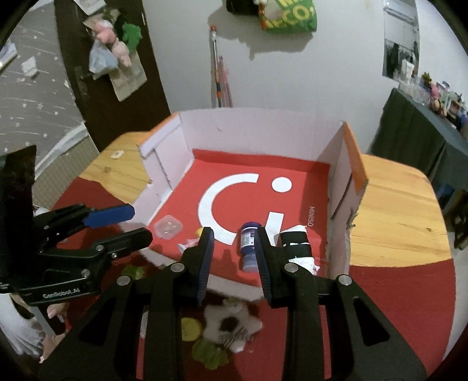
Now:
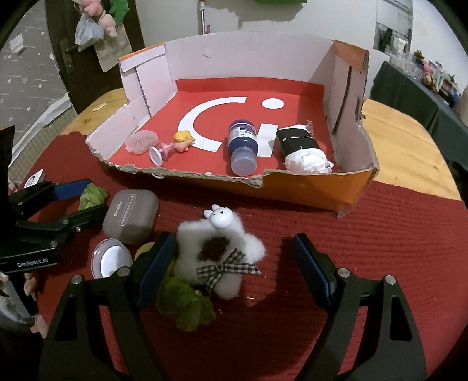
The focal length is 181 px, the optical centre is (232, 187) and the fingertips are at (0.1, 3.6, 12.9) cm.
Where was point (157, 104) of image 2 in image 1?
[177, 176]
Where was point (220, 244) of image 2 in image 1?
[233, 322]
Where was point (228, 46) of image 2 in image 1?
[240, 122]
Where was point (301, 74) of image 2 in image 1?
[309, 153]
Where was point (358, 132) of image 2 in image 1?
[344, 245]
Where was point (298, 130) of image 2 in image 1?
[298, 233]
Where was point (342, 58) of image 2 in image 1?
[347, 149]
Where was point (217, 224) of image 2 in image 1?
[231, 310]
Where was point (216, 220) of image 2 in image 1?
[231, 309]
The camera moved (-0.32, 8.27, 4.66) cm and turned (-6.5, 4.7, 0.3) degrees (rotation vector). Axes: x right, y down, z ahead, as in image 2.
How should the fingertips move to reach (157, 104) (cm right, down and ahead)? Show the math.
Same point in image 1: (177, 176)
Lens distortion: too large to triangulate
Depth ≈ 25.6 cm
Right of the camera ≈ -12.4 cm
Down from the camera ≈ -13.6 cm
From the fingertips = (right, down, depth) - fingertips = (-12.4, -13.6, 25.6) - (0.1, 3.6, 12.9) = (-12.5, -17.2, 12.7) cm
If I closed now, would that point be between the fingertips? no
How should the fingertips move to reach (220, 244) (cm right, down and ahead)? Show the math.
Same point in image 1: (233, 322)
Lens distortion: too large to triangulate
Depth ≈ 11.4 cm
Right of the camera ≈ -0.8 cm
Down from the camera ≈ 3.8 cm
From the fingertips = (right, down, depth) - fingertips = (-0.8, 3.8, 11.4) - (0.1, 3.6, 12.9) = (-0.9, 0.2, -1.5) cm
If I closed now, would that point be between the fingertips? yes
